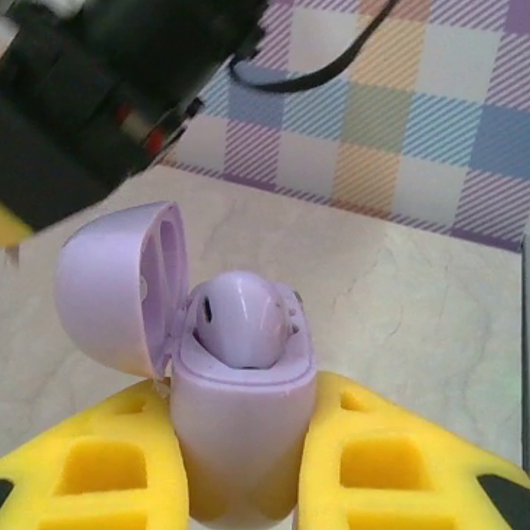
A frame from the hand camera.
the pale purple earbud how wide
13 mm.
Camera-to-pale purple earbud range?
A: 42 mm
B: 73 mm
B
Give the depth of the pale purple charging case relative to the camera.
A: 68 mm
B: 44 mm
A
